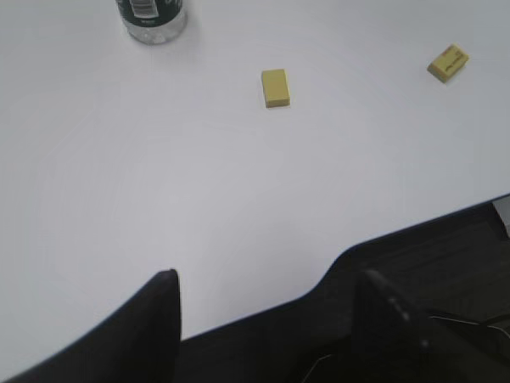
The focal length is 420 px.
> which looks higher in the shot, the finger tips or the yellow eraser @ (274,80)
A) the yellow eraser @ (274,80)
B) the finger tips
A
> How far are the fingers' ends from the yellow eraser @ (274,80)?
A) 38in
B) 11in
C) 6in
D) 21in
B
